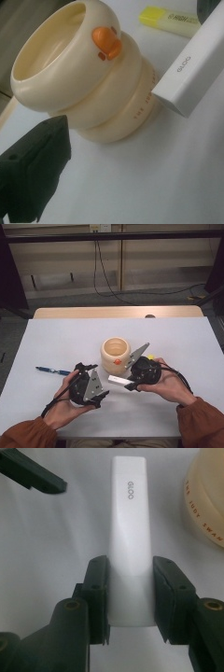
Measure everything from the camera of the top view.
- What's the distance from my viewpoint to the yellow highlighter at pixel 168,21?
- 22.7 cm
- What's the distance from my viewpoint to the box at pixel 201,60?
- 10.2 cm
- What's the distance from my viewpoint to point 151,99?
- 18.1 cm
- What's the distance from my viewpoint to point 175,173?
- 15.1 cm
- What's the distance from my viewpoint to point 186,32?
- 20.7 cm
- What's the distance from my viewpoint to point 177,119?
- 17.3 cm
